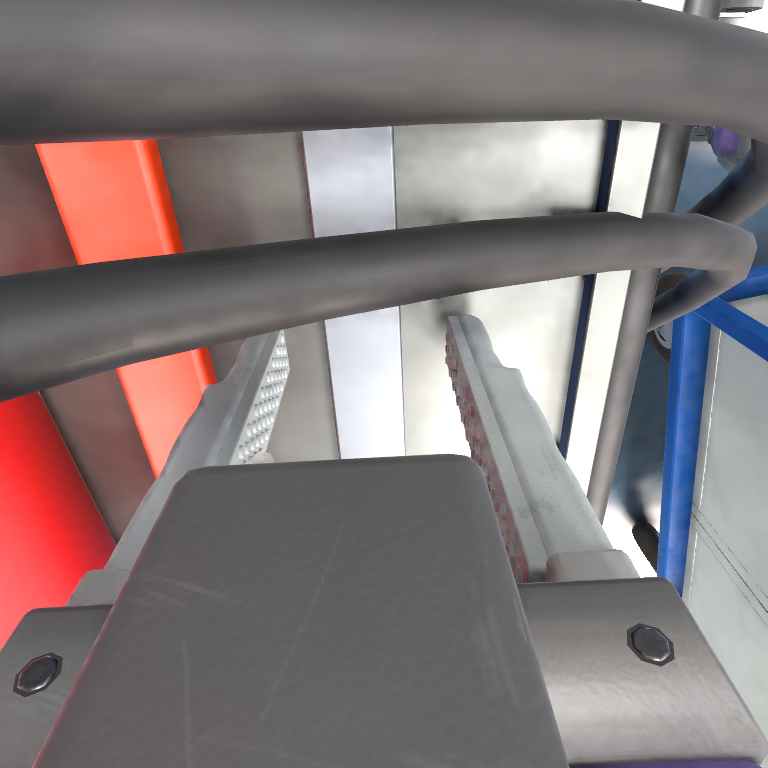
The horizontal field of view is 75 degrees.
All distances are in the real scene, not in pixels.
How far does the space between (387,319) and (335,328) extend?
0.055 ft

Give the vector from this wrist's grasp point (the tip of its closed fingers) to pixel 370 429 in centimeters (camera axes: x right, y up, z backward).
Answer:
(0.1, -3.0, -1.3)

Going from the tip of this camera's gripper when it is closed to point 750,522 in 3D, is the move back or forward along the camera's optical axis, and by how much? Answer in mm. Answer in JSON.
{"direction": "forward", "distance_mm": 706}

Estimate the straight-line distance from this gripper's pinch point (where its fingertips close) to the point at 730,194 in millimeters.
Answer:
210

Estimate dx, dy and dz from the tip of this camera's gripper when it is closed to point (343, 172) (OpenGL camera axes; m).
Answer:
(-0.005, 0.044, 0.030)

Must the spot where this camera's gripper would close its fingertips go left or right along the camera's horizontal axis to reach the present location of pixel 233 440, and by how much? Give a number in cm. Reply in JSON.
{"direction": "left", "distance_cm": 2.7}

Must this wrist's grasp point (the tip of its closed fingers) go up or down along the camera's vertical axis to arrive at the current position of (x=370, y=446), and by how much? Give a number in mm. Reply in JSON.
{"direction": "down", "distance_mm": 37}

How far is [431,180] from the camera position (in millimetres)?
151

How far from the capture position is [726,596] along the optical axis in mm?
1012

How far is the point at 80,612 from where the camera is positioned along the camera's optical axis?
0.062 metres

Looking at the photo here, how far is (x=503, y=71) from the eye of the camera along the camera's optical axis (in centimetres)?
9.3

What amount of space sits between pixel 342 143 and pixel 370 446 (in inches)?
3.98

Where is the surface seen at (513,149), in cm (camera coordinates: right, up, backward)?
(3.8, 6.8, -14.7)

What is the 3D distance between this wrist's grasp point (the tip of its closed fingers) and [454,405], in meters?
0.045

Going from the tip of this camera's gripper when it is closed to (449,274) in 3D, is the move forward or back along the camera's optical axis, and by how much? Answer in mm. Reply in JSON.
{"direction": "back", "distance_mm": 51}

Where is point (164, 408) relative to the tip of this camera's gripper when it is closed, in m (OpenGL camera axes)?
(-0.071, -0.022, -0.007)

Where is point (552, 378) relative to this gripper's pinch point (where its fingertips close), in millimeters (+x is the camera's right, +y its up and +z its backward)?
(68, -12, -18)

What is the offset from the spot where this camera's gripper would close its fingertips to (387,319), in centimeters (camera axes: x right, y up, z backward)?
(0.7, 0.7, 0.8)

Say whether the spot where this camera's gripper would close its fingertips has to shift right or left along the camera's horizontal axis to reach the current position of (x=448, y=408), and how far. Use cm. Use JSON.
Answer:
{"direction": "right", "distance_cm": 3.0}
